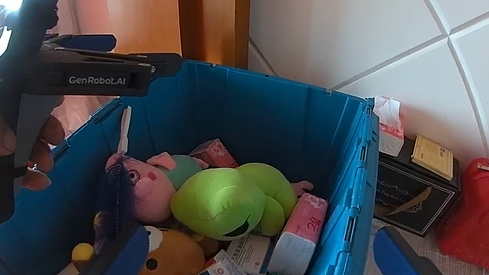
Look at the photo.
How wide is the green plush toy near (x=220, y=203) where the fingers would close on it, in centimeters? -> 9.2 centimeters
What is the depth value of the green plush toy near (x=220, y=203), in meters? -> 0.321 meters
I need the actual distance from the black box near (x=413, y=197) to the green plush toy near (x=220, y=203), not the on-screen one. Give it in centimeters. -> 42.9 centimeters
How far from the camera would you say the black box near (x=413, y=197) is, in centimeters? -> 51.6 centimeters
